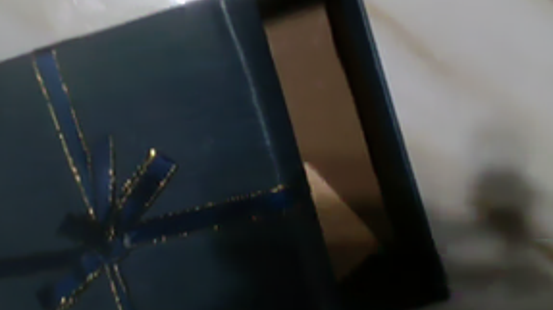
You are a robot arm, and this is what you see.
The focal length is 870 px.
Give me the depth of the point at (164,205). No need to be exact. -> about 327mm
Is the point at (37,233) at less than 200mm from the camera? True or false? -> false
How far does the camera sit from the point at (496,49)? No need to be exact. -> about 422mm
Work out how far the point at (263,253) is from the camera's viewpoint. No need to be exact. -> about 325mm
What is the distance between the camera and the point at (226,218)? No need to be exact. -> about 324mm
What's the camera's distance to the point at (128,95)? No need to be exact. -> about 321mm
